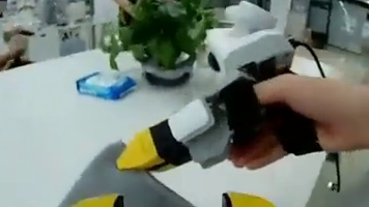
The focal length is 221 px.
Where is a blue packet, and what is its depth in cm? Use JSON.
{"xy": [107, 84], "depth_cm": 62.4}
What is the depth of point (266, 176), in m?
0.35
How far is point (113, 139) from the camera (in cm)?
44.4
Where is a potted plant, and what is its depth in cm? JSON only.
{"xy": [165, 31], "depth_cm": 60.7}
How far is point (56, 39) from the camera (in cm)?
240.6
